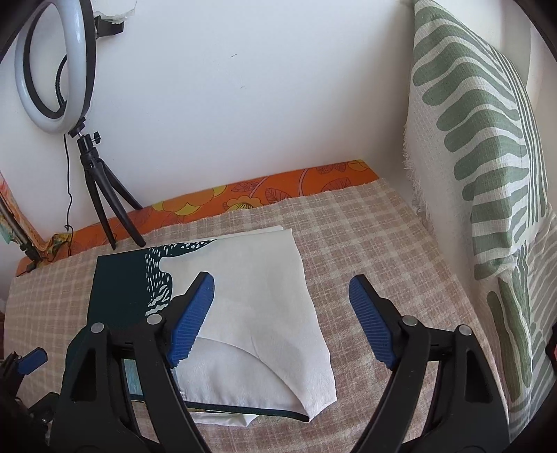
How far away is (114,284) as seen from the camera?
0.634 feet

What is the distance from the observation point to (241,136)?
32.6 centimetres

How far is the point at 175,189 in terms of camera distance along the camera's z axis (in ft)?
1.21

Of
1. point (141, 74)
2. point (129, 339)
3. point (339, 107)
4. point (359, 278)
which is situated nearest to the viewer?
point (129, 339)

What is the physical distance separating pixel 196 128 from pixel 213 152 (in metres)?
0.05

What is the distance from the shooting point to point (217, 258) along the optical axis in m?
0.23

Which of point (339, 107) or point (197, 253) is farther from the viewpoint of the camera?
point (339, 107)

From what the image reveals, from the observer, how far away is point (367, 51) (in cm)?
23.9

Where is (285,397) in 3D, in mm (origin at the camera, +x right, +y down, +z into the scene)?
(7, 164, 150)

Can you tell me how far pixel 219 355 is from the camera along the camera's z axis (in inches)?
6.82

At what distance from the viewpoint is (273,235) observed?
0.26m

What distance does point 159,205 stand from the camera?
374 mm

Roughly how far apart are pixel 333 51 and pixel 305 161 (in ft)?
0.70

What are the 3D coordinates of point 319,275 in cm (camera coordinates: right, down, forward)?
(5.2, 7.0, 26.6)

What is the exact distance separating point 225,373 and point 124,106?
361 millimetres

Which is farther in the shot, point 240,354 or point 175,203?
point 175,203

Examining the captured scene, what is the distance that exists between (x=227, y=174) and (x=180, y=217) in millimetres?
115
